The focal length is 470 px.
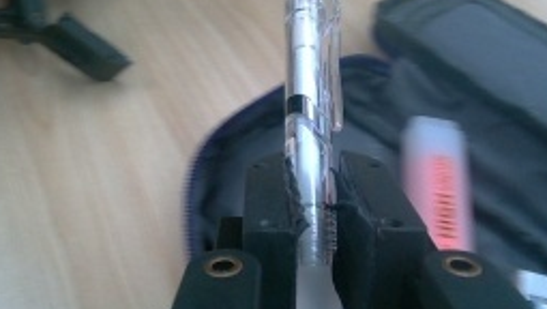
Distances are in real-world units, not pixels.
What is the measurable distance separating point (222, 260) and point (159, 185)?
152mm

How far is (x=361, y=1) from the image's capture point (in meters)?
0.29

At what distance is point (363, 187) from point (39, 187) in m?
0.18

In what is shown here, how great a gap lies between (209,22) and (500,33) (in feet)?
0.53

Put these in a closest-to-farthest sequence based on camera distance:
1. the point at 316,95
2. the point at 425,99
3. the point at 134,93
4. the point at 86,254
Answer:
the point at 316,95
the point at 86,254
the point at 425,99
the point at 134,93

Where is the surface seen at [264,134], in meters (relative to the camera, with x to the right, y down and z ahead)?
(-0.004, -0.010, 0.222)

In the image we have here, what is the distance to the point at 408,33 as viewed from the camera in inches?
9.00

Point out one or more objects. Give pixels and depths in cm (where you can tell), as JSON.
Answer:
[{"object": "clear plastic pen", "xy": [312, 69]}, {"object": "orange-pink highlighter", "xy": [440, 192], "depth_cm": 18.7}]

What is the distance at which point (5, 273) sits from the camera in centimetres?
19.4

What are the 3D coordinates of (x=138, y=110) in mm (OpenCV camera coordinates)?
(-70, -23, 243)

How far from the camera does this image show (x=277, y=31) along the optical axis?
0.28 m

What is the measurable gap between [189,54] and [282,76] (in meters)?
0.05

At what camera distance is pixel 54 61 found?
26.2 centimetres

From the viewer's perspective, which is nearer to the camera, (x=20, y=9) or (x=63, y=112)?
(x=20, y=9)

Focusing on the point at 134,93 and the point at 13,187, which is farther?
the point at 134,93

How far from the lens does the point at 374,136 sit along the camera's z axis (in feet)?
0.74

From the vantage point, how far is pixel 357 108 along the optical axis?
23.3 cm

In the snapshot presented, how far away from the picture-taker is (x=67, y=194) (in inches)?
8.45
